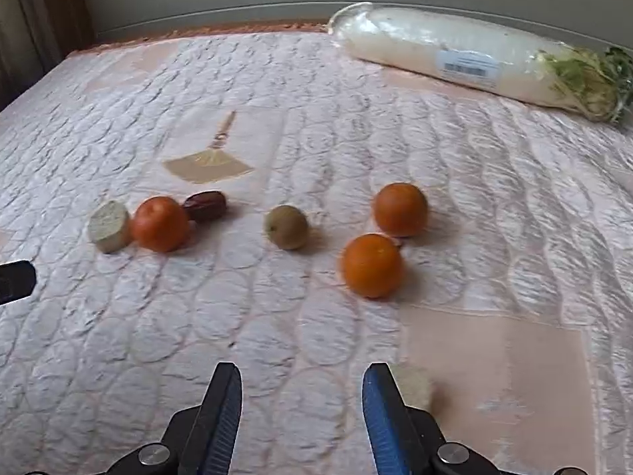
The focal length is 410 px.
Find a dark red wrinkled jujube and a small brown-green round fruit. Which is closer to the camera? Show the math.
Dark red wrinkled jujube: pixel (207, 205), depth ≈ 25.2 cm
Small brown-green round fruit: pixel (288, 226), depth ≈ 22.4 cm
Compare the depths: 22.4 < 25.2
Closer to the camera: small brown-green round fruit
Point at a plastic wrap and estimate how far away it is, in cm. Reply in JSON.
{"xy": [477, 62], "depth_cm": 31.7}
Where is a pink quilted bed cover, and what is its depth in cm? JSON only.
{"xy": [491, 212], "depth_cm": 24.3}
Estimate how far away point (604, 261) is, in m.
0.206
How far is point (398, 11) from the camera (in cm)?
34.5
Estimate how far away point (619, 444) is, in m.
0.137
